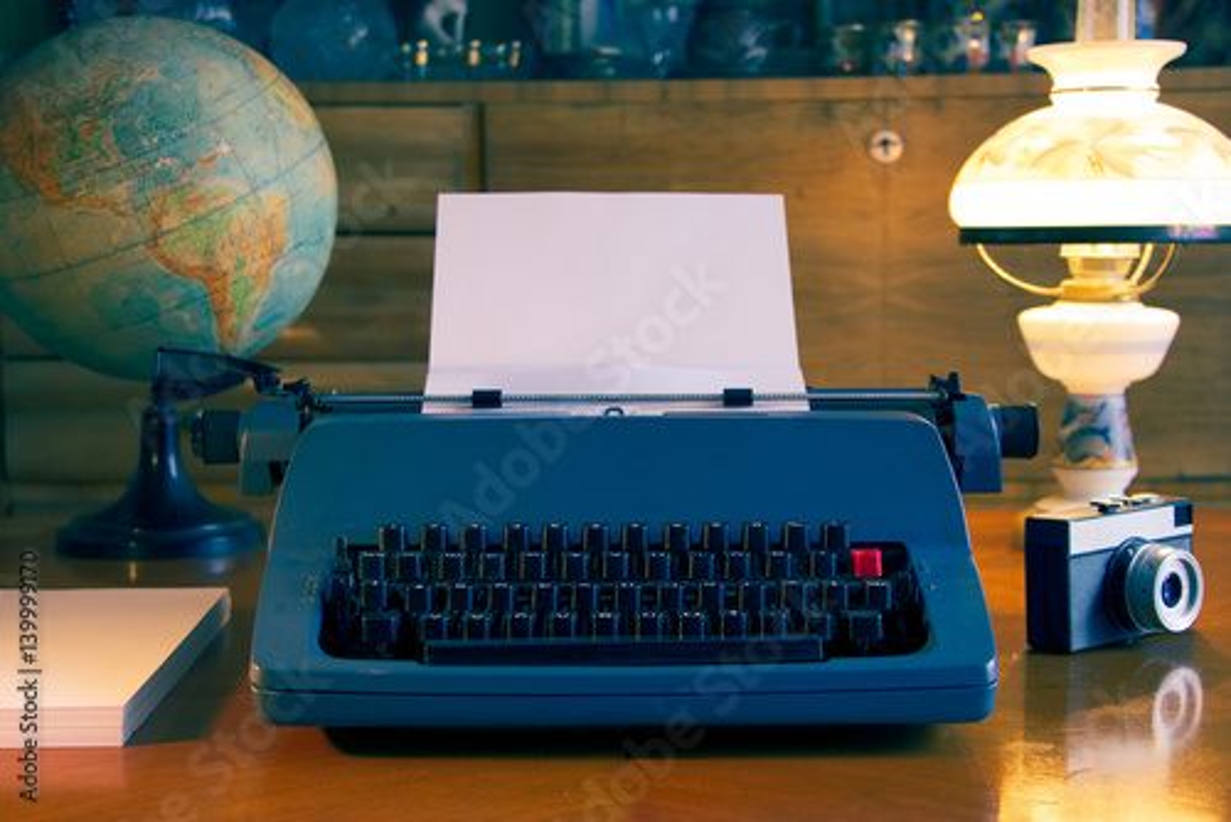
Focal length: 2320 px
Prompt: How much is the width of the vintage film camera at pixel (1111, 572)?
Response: 3.4 inches

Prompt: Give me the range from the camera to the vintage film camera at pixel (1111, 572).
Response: 45.6 inches

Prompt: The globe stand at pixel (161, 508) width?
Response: 4.8 inches

